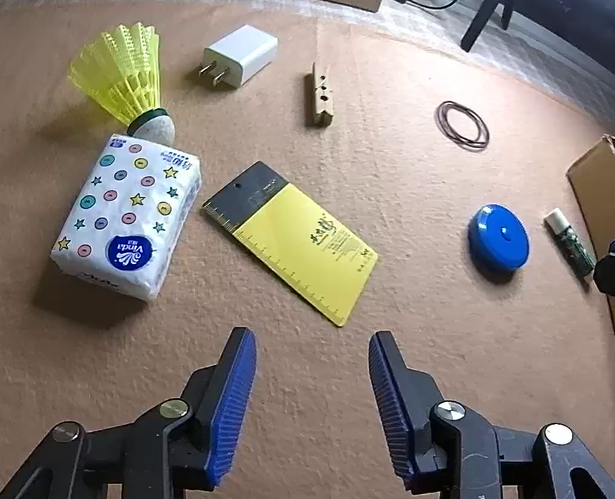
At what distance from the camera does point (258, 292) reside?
188 millimetres

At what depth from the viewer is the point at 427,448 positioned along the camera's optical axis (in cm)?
7.0

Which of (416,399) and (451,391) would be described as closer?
(416,399)

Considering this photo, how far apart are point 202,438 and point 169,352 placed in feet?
0.337

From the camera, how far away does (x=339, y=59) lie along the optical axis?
287 mm

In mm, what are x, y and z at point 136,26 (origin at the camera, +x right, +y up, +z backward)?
(-103, 133, -177)

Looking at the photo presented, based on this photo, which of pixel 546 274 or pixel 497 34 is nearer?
pixel 546 274

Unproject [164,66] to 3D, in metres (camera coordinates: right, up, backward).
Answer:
(-0.108, 0.136, -0.239)

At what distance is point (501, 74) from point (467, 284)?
0.966ft

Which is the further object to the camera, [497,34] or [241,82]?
[497,34]

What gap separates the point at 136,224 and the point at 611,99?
0.813 m

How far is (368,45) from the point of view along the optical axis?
1.010ft

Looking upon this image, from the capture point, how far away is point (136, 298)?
0.162m

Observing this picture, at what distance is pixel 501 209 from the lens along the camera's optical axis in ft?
0.787

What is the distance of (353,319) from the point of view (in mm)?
195

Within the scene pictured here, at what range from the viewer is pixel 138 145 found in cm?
17.4

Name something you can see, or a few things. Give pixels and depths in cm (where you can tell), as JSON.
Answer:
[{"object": "shuttlecock", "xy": [126, 77], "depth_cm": 17.9}, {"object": "charger", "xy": [238, 58], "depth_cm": 22.6}, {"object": "tissue pack", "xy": [126, 215], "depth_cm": 15.7}, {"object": "rubber bands", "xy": [462, 125]}, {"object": "yellow notepad", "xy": [305, 246], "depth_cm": 20.4}]

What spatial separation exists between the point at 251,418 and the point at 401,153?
0.200m
